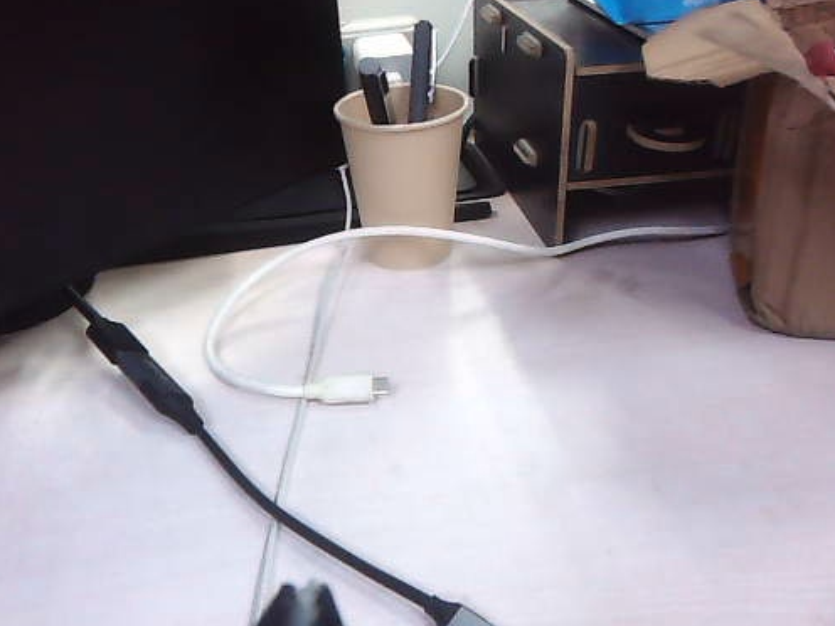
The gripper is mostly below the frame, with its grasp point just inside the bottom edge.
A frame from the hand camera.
Given the gripper's current pointing direction, how far ahead of the fingertips is the ragged brown cardboard box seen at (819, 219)? Answer: 25.3 centimeters
Does the ragged brown cardboard box appear on the left or right relative to the tool tip? Answer: Right
